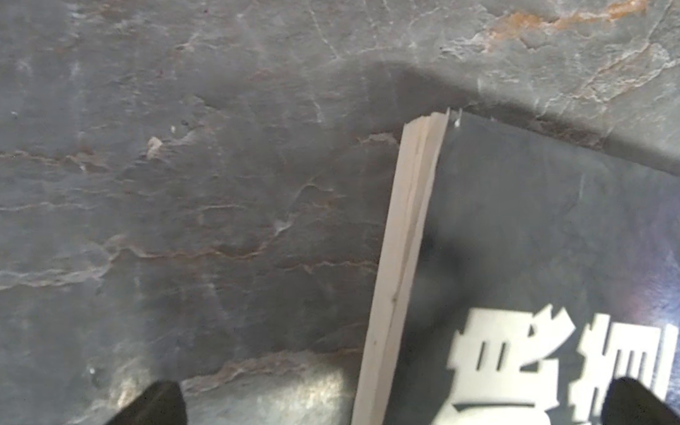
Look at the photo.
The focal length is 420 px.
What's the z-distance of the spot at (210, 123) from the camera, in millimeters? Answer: 135
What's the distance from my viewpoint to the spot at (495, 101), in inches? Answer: 5.9
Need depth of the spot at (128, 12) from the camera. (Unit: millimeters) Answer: 129
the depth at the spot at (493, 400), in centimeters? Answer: 13.4
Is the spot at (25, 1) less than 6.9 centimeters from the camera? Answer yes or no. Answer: no
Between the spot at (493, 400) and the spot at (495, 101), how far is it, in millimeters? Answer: 94
